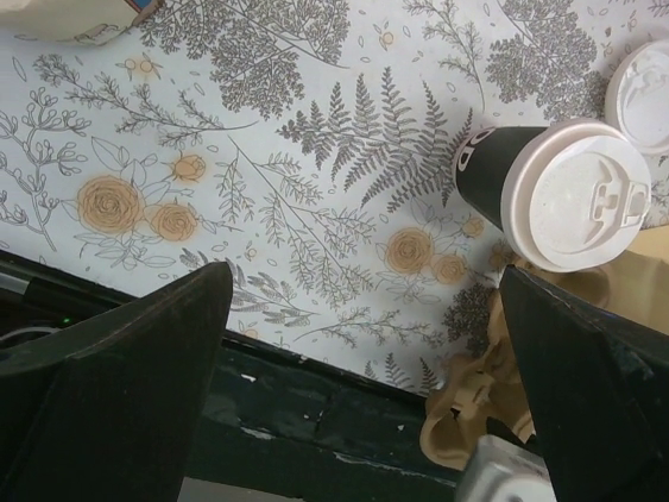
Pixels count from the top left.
Sorting items by how far they are from the camera, farthest first, does the white lid seen at (x=658, y=102) come after the takeout coffee seen at (x=566, y=187)?
[A] no
[B] yes
A
If the gripper always grabs whichever remaining object is closest to the camera, would it grab the white lid seen at (x=658, y=102) earlier than the takeout coffee seen at (x=566, y=187)?
[A] no
[B] yes
A
